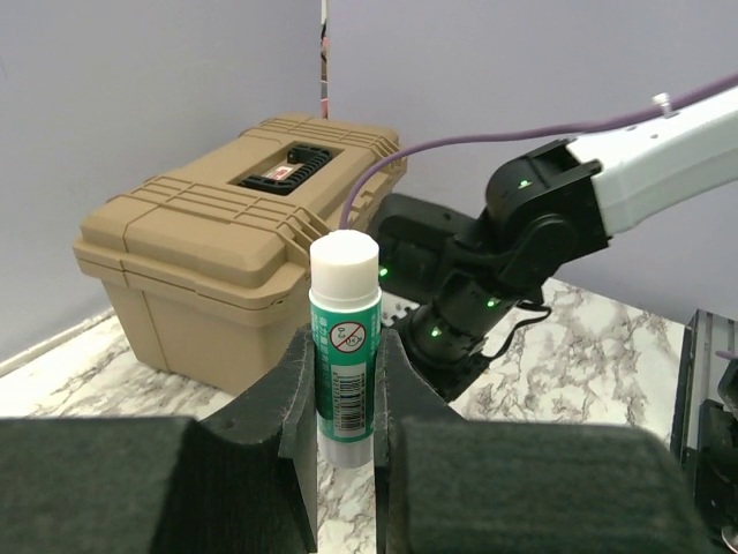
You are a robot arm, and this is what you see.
What's the z-distance of the spot at (160, 83) from the camera? 628 millimetres.
What depth would a depth sensor at the camera report for the spot at (595, 311)? 720 millimetres.
Distance of the spot at (323, 537) from the lens? 419 millimetres.
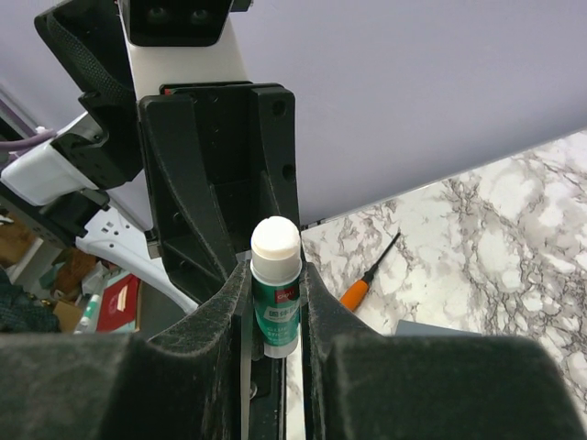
What's the z-distance of the spot at (566, 266) from the camera? 476 millimetres.
What depth would a depth sensor at the camera report for the spot at (303, 312)? 95 millimetres.
Distance of the spot at (397, 228) from the lens? 659 millimetres.
